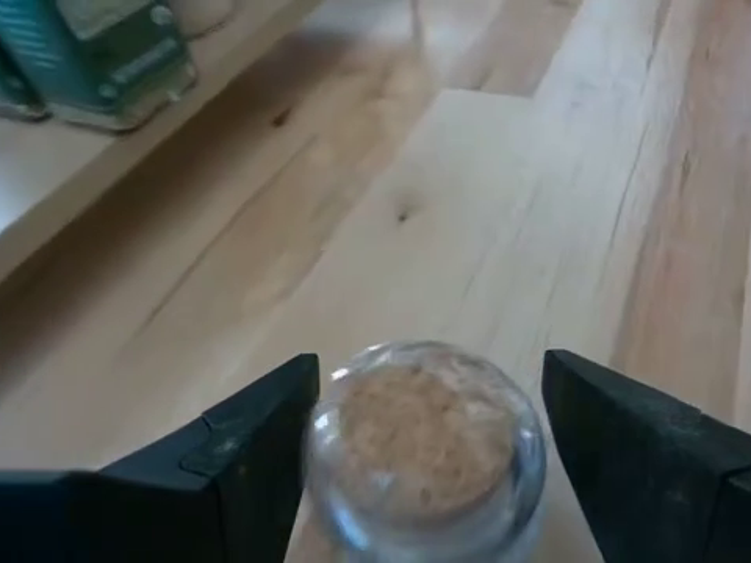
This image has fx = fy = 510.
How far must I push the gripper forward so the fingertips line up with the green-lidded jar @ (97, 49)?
74 mm
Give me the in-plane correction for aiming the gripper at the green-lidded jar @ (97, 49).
left by 98 mm, up by 71 mm
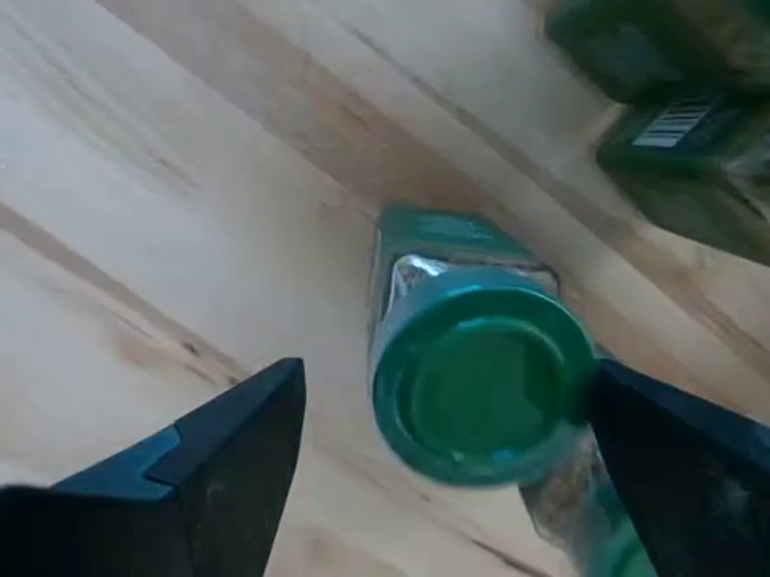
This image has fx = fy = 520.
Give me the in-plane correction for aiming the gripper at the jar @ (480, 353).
right by 5 mm, up by 10 mm
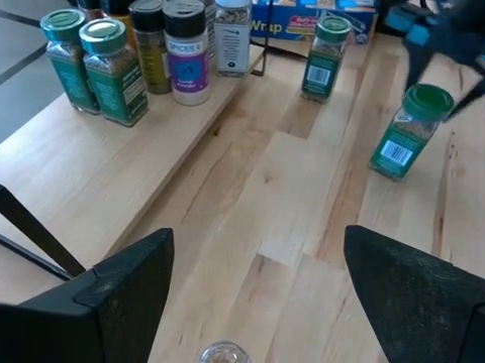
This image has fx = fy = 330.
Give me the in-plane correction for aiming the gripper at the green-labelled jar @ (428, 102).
right by 191 mm, up by 22 mm
